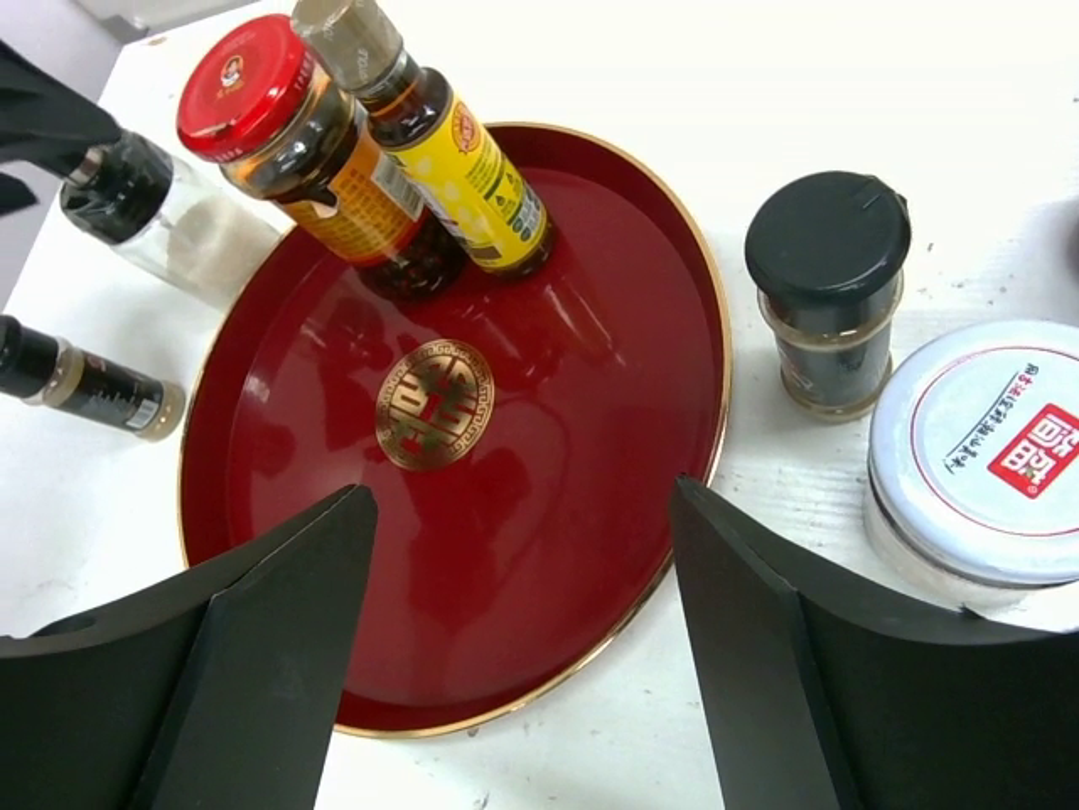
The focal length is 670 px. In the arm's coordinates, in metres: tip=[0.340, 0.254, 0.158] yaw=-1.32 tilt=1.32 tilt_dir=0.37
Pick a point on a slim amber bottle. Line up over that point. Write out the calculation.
Slim amber bottle: pixel (425, 127)
Spot straight below the gripper: (660, 576)
Offset right in the image: about -0.050 m
Offset up in the image: about 0.155 m
Image right, in the arm's axes = (cos(yaw), sin(yaw)) = (cos(-1.32), sin(-1.32)) = (0.248, -0.969)
Image up, in the arm's axes = (-sin(yaw), cos(yaw)) = (0.969, 0.248)
Move = offset right * image right + offset up * image up = -0.050 * (0.248, -0.969) + 0.155 * (0.969, 0.248) = (0.138, 0.087) m
Goal = tip + move = (0.340, 0.254) + (0.138, 0.087) = (0.478, 0.341) m
Length of the move = sqrt(0.138^2 + 0.087^2) = 0.163 m
Lined up before the move (within 0.02 m)? 0.163 >= 0.02, so no
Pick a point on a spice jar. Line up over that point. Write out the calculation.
Spice jar: pixel (830, 237)
Spot straight below the gripper: (660, 576)
Offset right in the image: about 0.076 m
Offset up in the image: about 0.067 m
Image right, in the arm's axes = (cos(yaw), sin(yaw)) = (cos(-1.32), sin(-1.32)) = (0.248, -0.969)
Image up, in the arm's axes = (-sin(yaw), cos(yaw)) = (0.969, 0.248)
Move = offset right * image right + offset up * image up = 0.076 * (0.248, -0.969) + 0.067 * (0.969, 0.248) = (0.084, -0.057) m
Goal = tip + move = (0.340, 0.254) + (0.084, -0.057) = (0.424, 0.197) m
Length of the move = sqrt(0.084^2 + (-0.057)^2) = 0.102 m
Lined up before the move (within 0.02 m)? 0.102 >= 0.02, so no
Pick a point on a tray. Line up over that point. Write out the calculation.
Tray: pixel (575, 380)
Spot straight below the gripper: (660, 576)
Offset right in the image: about -0.035 m
Offset up in the image: about 0.094 m
Image right, in the arm's axes = (cos(yaw), sin(yaw)) = (cos(-1.32), sin(-1.32)) = (0.248, -0.969)
Image up, in the arm's axes = (-sin(yaw), cos(yaw)) = (0.969, 0.248)
Move = offset right * image right + offset up * image up = -0.035 * (0.248, -0.969) + 0.094 * (0.969, 0.248) = (0.082, 0.057) m
Goal = tip + move = (0.340, 0.254) + (0.082, 0.057) = (0.422, 0.311) m
Length of the move = sqrt(0.082^2 + 0.057^2) = 0.100 m
Lined up before the move (within 0.02 m)? 0.100 >= 0.02, so no
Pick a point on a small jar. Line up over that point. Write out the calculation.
Small jar: pixel (51, 372)
Spot straight below the gripper: (660, 576)
Offset right in the image: about -0.304 m
Offset up in the image: about 0.122 m
Image right, in the arm's axes = (cos(yaw), sin(yaw)) = (cos(-1.32), sin(-1.32)) = (0.248, -0.969)
Image up, in the arm's axes = (-sin(yaw), cos(yaw)) = (0.969, 0.248)
Move = offset right * image right + offset up * image up = -0.304 * (0.248, -0.969) + 0.122 * (0.969, 0.248) = (0.043, 0.325) m
Goal = tip + move = (0.340, 0.254) + (0.043, 0.325) = (0.383, 0.579) m
Length of the move = sqrt(0.043^2 + 0.325^2) = 0.328 m
Lined up before the move (within 0.02 m)? 0.328 >= 0.02, so no
